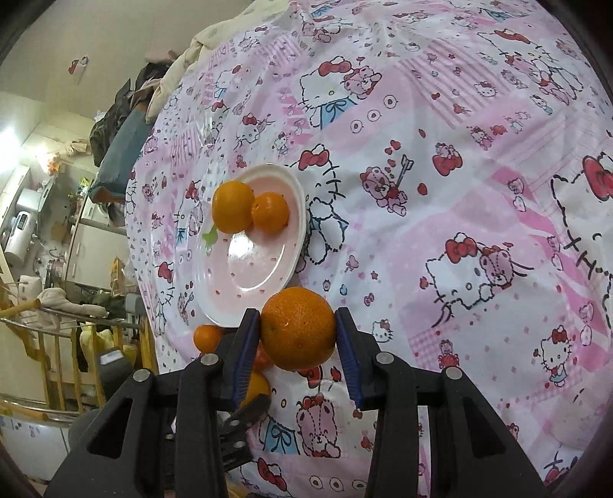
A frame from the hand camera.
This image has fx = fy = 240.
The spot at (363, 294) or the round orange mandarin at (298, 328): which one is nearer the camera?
the round orange mandarin at (298, 328)
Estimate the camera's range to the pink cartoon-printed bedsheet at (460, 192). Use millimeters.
149 mm
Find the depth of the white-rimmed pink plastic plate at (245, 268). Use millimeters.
286 mm
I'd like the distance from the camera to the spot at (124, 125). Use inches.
23 in
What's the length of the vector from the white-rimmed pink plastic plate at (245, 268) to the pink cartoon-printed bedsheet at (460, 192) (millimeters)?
244 mm
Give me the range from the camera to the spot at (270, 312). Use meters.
0.12 m
